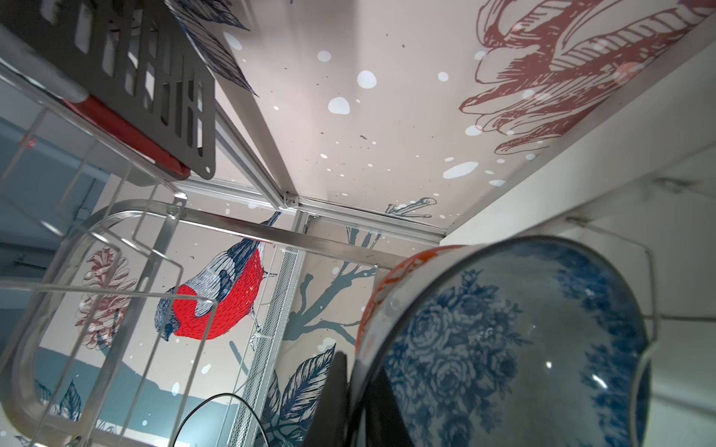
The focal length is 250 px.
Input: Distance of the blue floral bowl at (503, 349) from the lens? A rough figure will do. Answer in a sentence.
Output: The blue floral bowl at (503, 349) is at a depth of 12 cm.
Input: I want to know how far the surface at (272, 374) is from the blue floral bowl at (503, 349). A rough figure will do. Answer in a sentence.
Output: The distance separating the surface at (272, 374) and the blue floral bowl at (503, 349) is roughly 55 cm.
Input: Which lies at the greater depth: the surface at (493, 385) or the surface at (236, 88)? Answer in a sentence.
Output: Comparing the surface at (236, 88) and the surface at (493, 385), the more distant object is the surface at (236, 88).
